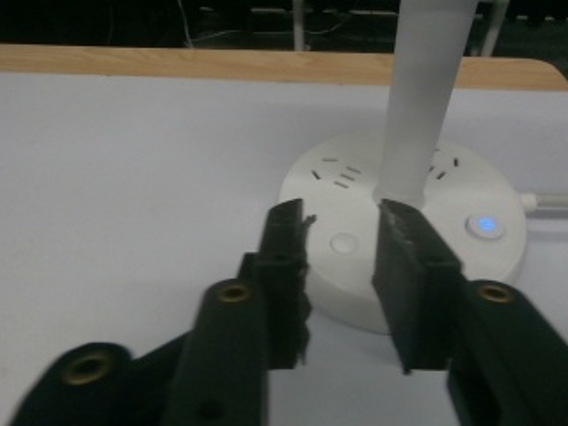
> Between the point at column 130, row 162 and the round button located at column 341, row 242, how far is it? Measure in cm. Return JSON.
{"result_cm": 16.3}
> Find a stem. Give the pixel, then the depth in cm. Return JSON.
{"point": [419, 98], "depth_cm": 13.5}
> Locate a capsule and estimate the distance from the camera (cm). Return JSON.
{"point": null, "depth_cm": null}
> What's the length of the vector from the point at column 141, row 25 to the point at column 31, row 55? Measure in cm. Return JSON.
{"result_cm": 132.2}
